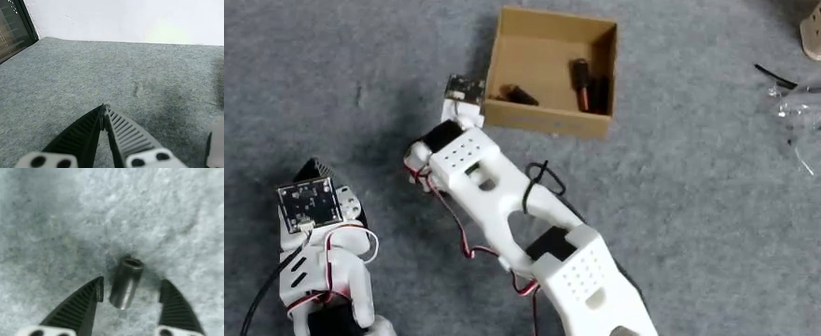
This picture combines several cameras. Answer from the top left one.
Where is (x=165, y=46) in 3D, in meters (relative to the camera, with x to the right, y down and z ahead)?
(0.144, -0.103, 0.423)

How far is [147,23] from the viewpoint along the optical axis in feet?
1.362

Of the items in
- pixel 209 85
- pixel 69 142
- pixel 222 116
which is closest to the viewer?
pixel 69 142

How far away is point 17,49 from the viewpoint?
50.3cm

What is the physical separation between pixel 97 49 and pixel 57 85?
17.2cm

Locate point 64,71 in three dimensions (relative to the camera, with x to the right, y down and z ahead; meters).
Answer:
(-0.113, -0.030, 0.373)

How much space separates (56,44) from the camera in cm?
50.5

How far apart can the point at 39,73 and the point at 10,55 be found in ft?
0.596

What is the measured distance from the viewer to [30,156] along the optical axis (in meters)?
0.073

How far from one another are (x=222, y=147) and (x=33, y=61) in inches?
17.28

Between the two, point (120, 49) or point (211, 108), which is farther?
point (120, 49)

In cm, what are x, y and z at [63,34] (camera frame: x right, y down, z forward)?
(-15.8, -16.5, 51.7)

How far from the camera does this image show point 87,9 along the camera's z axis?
440 mm

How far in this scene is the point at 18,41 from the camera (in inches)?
19.68

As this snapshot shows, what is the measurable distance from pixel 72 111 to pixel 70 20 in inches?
12.61

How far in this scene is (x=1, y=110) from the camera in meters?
0.290

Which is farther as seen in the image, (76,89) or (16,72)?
(16,72)

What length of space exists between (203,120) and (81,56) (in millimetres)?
319

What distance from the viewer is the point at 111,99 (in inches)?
11.28

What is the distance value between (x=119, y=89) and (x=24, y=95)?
7.43 inches

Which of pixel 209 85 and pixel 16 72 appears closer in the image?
pixel 209 85

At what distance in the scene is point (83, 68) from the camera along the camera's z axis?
0.377 meters

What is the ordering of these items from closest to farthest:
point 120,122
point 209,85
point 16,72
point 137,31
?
point 120,122 < point 209,85 < point 16,72 < point 137,31
